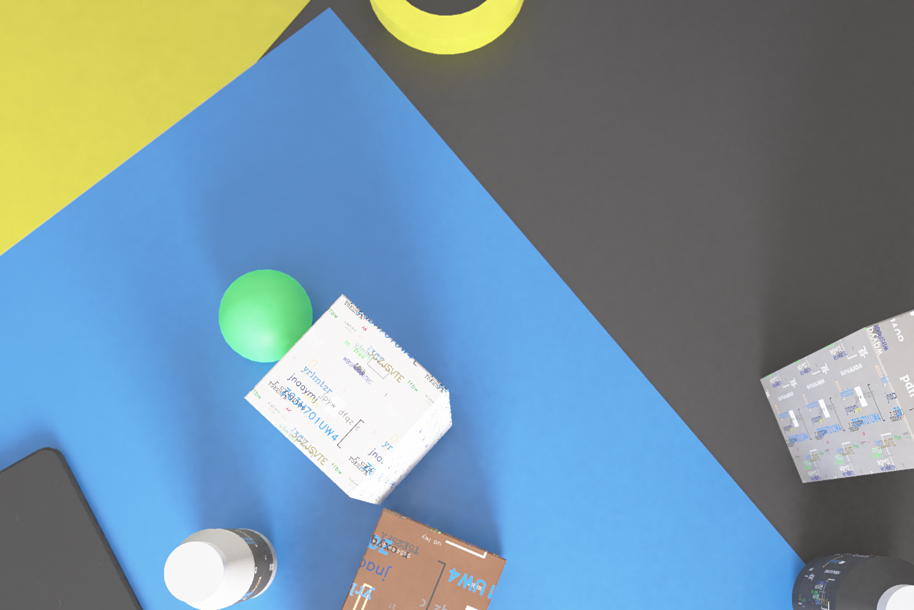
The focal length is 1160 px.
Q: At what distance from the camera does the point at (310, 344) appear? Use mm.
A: 545
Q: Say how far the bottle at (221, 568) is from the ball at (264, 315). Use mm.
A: 161
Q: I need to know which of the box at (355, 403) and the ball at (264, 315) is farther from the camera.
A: ball
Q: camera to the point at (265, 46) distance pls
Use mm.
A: 1457
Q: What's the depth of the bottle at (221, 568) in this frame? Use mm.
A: 586
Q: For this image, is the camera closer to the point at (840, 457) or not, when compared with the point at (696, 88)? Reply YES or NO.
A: YES
